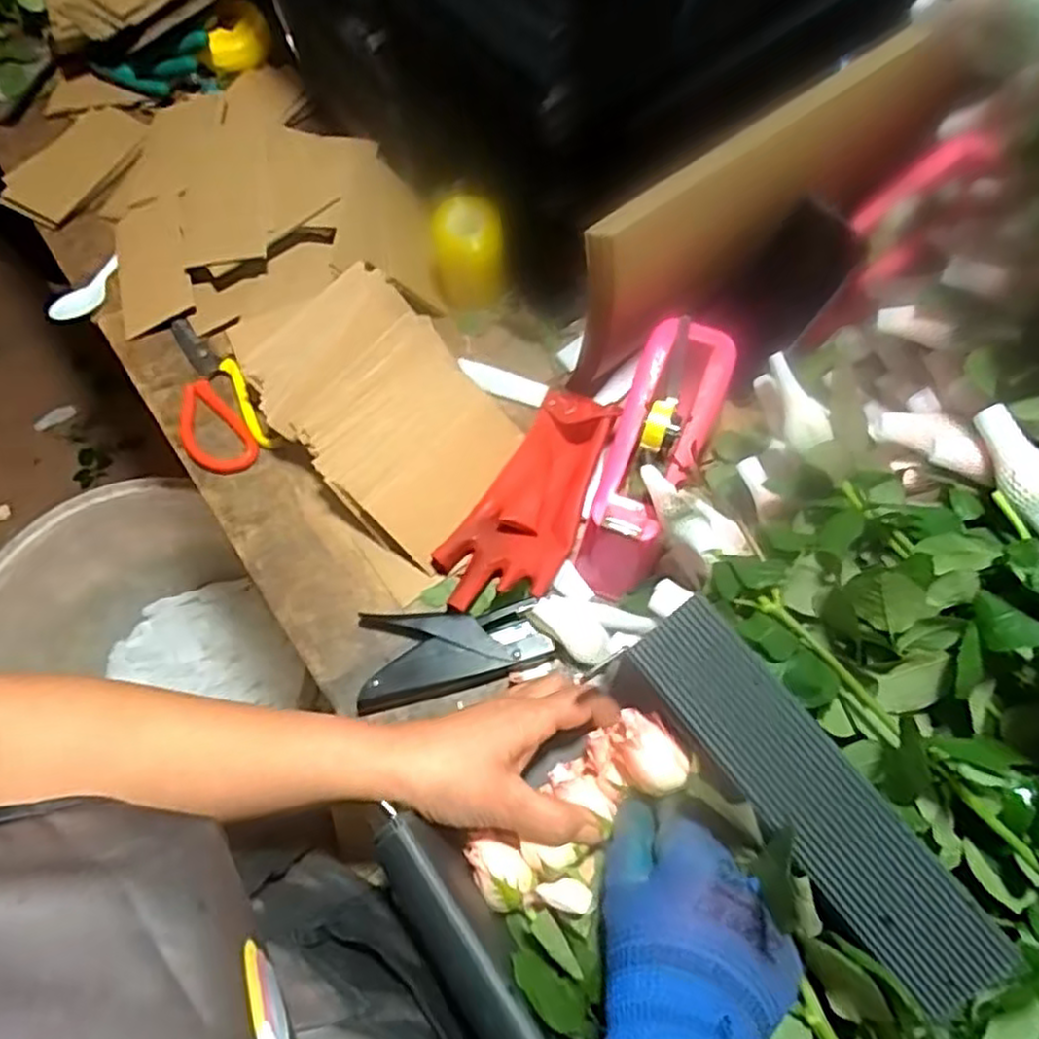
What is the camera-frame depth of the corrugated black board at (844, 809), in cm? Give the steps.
Edges: (655, 628), (981, 992)
Real span across the line of sight ≈ 23.9 cm
Apparent span = √((981 − 655)² + (992 − 628)²) = 489 px
Focal length ≈ 730 px
Distance = focal length × real span ÷ apparent span = 730 × 23.9 ÷ 489 = 35.7 cm
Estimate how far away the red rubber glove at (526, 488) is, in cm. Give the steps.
Edges: (608, 406), (458, 612)
Real span across the line of sight ≈ 20.4 cm
Apparent span = √((608 − 458)² + (612 − 406)²) = 255 px
Distance = focal length × real span ÷ apparent span = 730 × 20.4 ÷ 255 = 58.4 cm
